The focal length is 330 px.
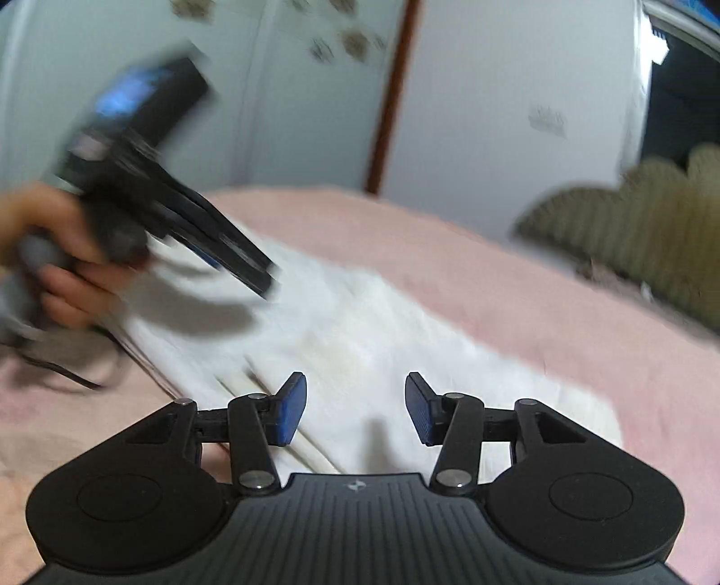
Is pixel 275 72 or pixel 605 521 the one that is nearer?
pixel 605 521

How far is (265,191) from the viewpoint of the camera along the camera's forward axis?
726 mm

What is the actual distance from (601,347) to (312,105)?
132.2 cm

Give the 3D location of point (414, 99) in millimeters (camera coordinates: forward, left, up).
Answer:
(1542, -299, 1092)

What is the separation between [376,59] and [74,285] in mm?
1757

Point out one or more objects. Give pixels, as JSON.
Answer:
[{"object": "pants", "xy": [360, 333]}]

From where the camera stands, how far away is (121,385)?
189 millimetres

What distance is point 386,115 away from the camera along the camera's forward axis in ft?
5.310

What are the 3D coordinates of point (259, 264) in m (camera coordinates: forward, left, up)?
(0.212, 0.064, 0.026)

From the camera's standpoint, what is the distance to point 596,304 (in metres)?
0.569

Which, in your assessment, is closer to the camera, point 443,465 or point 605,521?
point 605,521

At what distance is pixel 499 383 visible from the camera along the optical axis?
0.242 m

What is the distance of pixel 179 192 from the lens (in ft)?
0.533

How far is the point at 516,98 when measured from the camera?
4.128 ft

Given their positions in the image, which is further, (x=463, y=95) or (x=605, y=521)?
(x=463, y=95)

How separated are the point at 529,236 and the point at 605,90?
0.855 metres

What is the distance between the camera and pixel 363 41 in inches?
48.93

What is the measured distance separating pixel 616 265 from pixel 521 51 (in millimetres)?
1108
